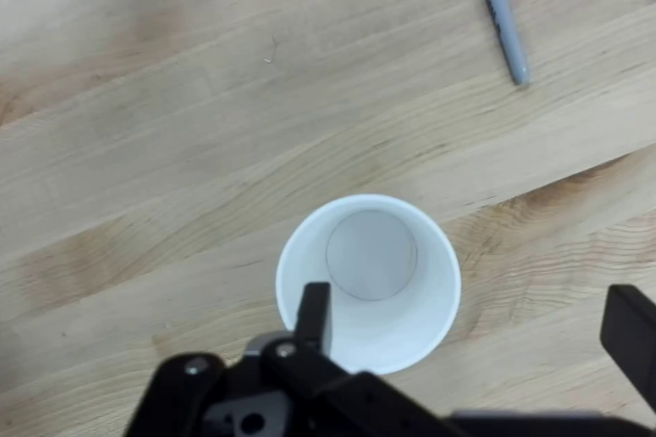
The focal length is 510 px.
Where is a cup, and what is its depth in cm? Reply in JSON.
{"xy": [369, 245], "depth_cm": 34.1}
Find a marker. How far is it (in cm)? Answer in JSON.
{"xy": [513, 59], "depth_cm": 32.4}
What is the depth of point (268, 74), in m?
0.332
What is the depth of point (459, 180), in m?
0.340
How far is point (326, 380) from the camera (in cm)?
10.2
